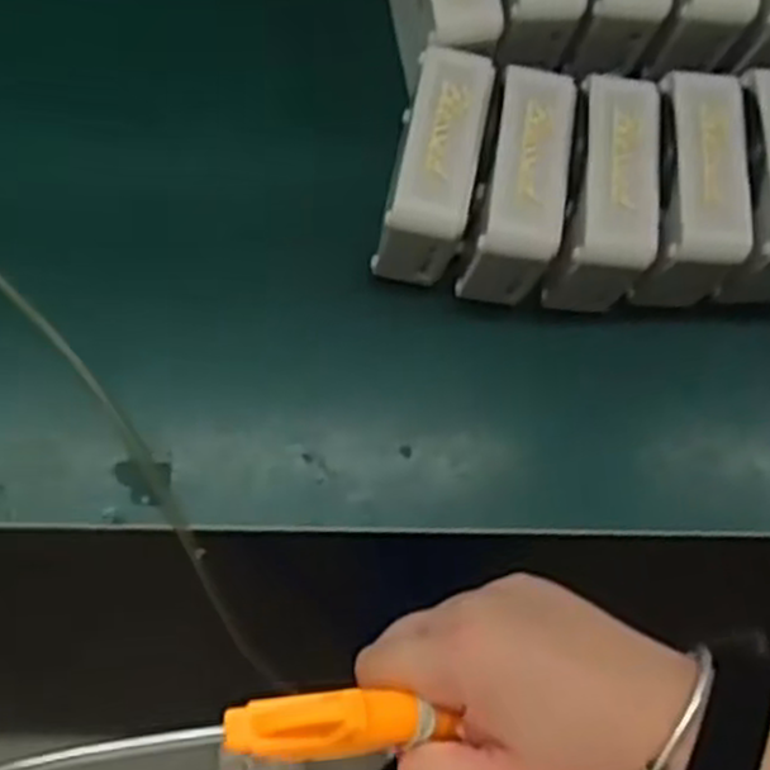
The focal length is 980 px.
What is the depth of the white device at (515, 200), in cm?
63.4
